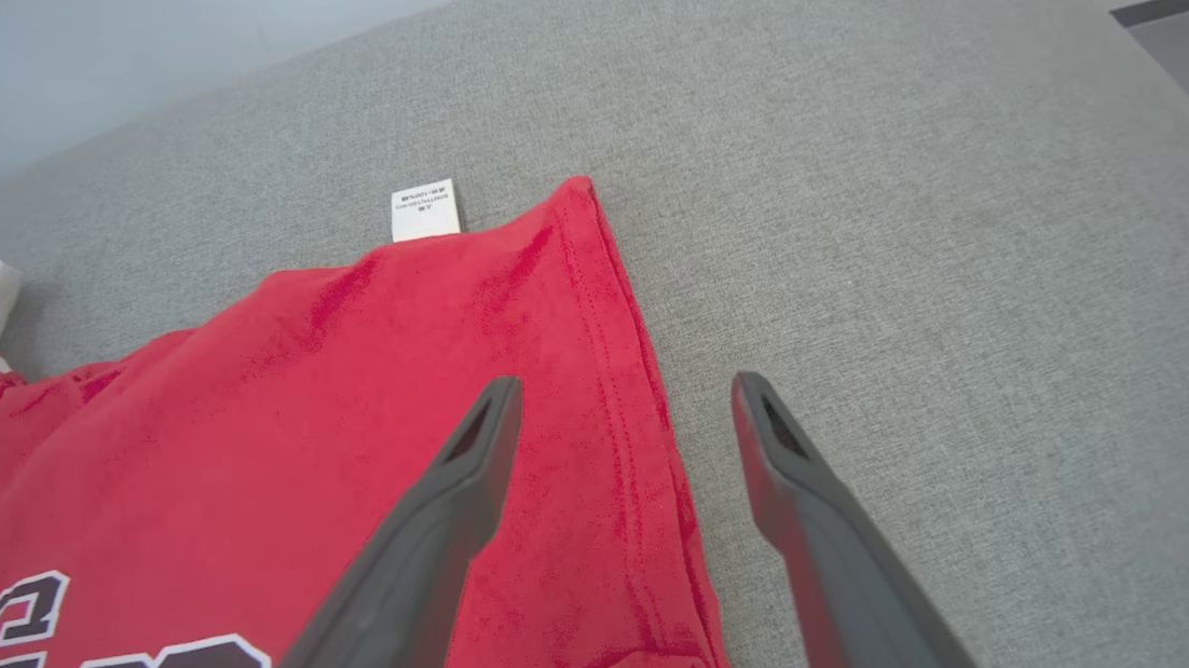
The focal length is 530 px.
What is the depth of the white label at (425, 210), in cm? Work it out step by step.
Real span ≈ 2.8 cm
Endpoints: (390, 216), (456, 205)
Span in pixels = √((456 - 390)² + (216 - 205)²) = 67 px
Depth = focal length · real span / span in pixels = 530 · 2.8 / 67 = 22.1 cm
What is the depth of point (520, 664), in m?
0.154
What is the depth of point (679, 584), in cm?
15.2
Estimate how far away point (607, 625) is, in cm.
15.4
